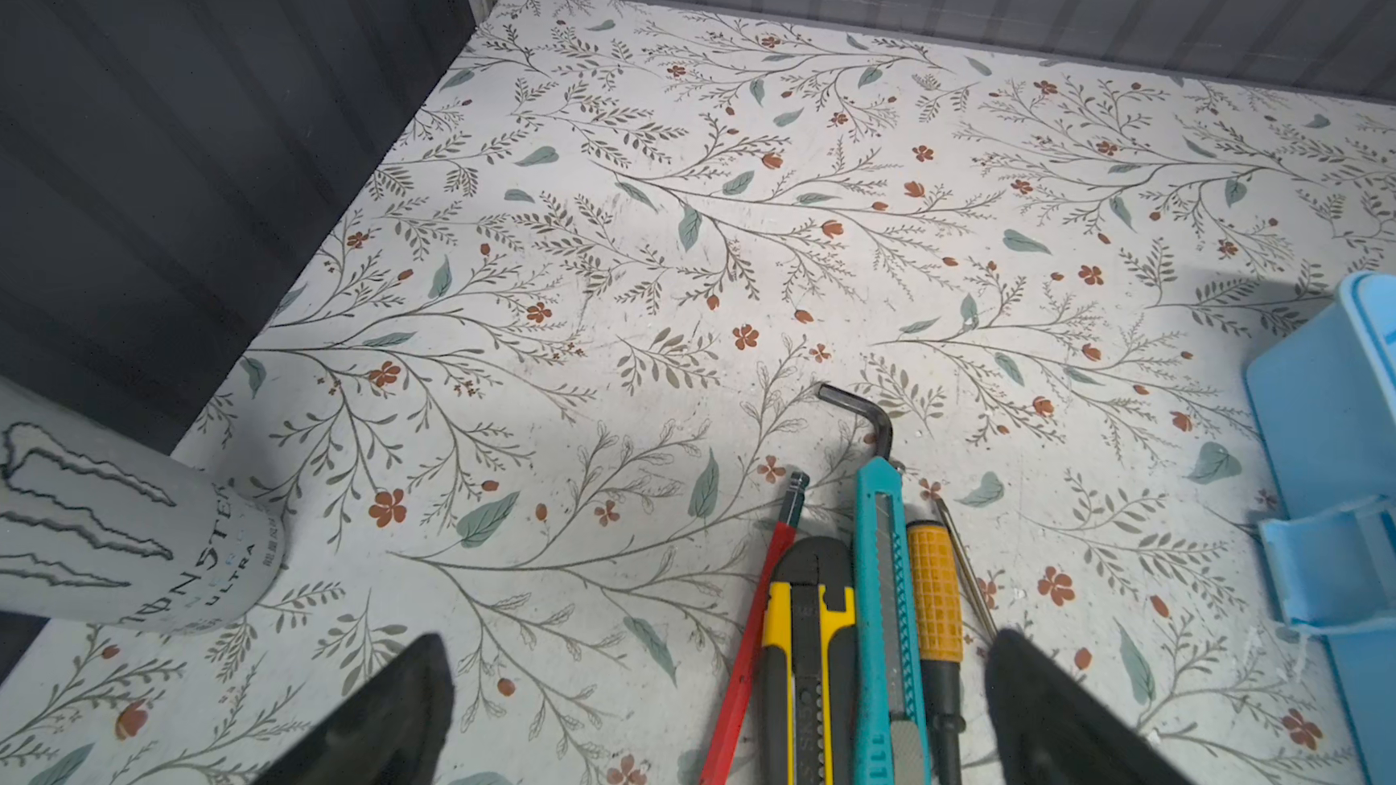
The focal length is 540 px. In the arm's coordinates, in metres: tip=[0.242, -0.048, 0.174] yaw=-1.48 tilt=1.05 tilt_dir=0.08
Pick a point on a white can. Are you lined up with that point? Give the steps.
White can: at (84, 529)
Spot straight below the gripper: (705, 710)
Offset right in the image: about -0.201 m
Offset up in the image: about 0.044 m
Image right, in the arm's axes = (cos(yaw), sin(yaw)) = (cos(-1.48), sin(-1.48)) = (0.091, -0.996)
Image up, in the arm's axes = (-sin(yaw), cos(yaw)) = (0.996, 0.091)
Move = offset right * image right + offset up * image up = -0.201 * (0.091, -0.996) + 0.044 * (0.996, 0.091) = (0.026, 0.204) m
New position = tip + move = (0.242, -0.048) + (0.026, 0.204) = (0.268, 0.156) m
Length of the move = sqrt(0.026^2 + 0.204^2) = 0.206 m
Lined up (within 0.02 m)? 0.206 >= 0.02, so no
